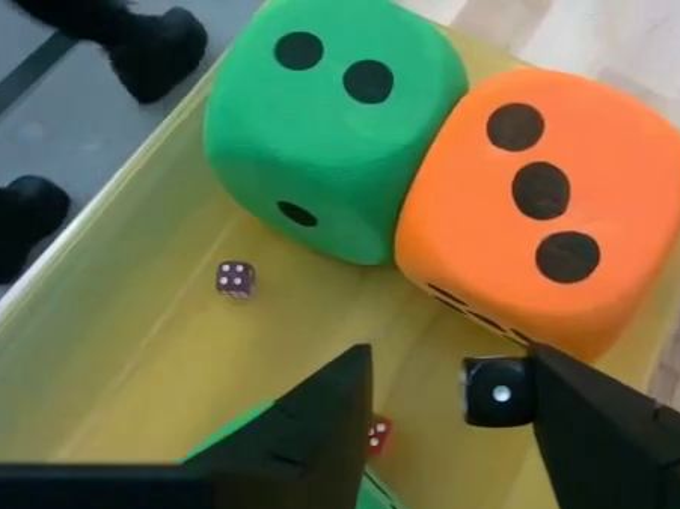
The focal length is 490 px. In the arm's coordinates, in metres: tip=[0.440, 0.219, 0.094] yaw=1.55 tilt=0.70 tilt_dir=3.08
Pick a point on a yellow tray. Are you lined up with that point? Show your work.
Yellow tray: at (119, 383)
Spot straight below the gripper: (425, 407)
Gap right in the image ~ -0.133 m
Gap up in the image ~ 0.009 m
Image right, in the arm's axes = (cos(yaw), sin(yaw)) = (cos(1.55), sin(1.55)) = (0.021, 1.000)
Image up, in the arm's axes = (-sin(yaw), cos(yaw)) = (-1.000, 0.021)
Move = gap right * image right + gap up * image up = -0.133 * (0.021, 1.000) + 0.009 * (-1.000, 0.021) = (-0.012, -0.133) m
Target = tip + move = (0.440, 0.219) + (-0.012, -0.133) = (0.428, 0.086) m
Distance to move = sqrt((-0.012)**2 + (-0.133)**2) = 0.134 m
Lined up (within 0.02 m)? 0.134 >= 0.02, so no
